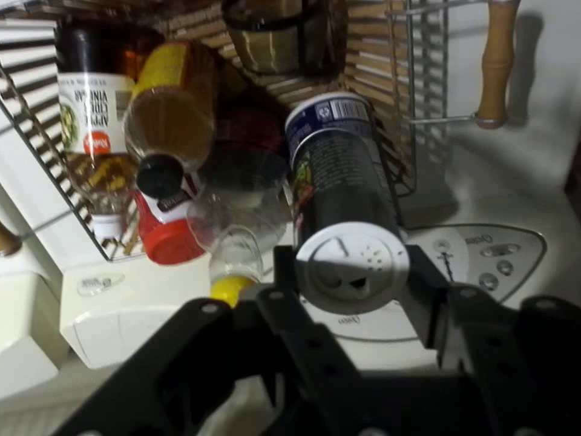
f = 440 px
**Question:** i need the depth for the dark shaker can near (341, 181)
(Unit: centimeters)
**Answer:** 17.1 cm

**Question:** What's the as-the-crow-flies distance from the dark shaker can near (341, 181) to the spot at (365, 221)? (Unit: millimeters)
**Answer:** 26 mm

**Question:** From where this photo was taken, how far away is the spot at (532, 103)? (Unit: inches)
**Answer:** 20.0 in

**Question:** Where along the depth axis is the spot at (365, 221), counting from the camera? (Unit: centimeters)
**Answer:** 15.0 cm

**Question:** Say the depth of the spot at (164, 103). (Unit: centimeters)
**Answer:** 32.5 cm

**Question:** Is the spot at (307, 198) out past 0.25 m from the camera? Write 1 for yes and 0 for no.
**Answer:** 0

